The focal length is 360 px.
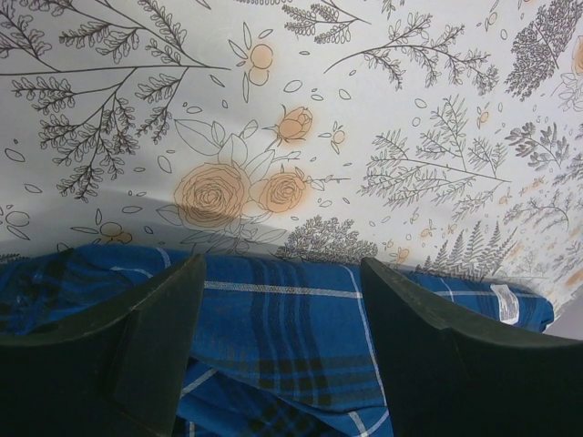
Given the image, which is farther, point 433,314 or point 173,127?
point 173,127

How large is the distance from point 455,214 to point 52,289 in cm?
28.3

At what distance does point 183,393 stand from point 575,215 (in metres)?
0.454

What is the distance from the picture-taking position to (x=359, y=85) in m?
0.185

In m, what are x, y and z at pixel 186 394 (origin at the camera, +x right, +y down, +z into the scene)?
(-0.056, 0.099, 0.203)

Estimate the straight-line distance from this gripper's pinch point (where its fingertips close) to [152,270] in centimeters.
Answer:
5.8

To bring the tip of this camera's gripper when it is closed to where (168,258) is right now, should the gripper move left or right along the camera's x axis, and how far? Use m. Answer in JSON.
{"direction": "left", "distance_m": 0.054}

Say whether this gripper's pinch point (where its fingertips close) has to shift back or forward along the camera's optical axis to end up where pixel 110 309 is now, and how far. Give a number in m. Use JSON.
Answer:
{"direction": "back", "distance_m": 0.062}

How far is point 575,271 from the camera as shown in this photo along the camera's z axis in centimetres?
52.6

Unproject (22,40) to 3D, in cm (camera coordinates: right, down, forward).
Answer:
(-8.8, -6.1, 11.9)

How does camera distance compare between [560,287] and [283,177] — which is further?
[560,287]

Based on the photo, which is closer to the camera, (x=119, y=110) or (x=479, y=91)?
(x=119, y=110)

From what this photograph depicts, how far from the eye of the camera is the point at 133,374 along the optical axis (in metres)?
0.082

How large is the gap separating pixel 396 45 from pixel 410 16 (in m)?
0.014

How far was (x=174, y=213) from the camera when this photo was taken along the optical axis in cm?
18.2

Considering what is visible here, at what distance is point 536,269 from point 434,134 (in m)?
0.337

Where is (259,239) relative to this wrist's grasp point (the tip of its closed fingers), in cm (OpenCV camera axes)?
(-1.4, -0.7, 6.7)

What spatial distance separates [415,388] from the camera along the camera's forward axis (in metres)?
0.088

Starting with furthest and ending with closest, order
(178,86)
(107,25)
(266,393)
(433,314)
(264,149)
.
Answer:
(266,393), (264,149), (178,86), (107,25), (433,314)

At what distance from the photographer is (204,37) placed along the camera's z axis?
14.2cm

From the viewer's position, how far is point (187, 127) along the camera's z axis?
0.160 metres

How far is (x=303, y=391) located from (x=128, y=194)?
0.130m

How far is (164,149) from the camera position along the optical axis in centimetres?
16.1

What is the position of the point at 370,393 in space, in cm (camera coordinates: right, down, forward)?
(4.9, 9.8, 20.3)

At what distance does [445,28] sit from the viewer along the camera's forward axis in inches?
7.42

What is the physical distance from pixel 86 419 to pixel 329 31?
0.168 m

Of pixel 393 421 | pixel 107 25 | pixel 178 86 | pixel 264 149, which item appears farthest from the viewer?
pixel 264 149
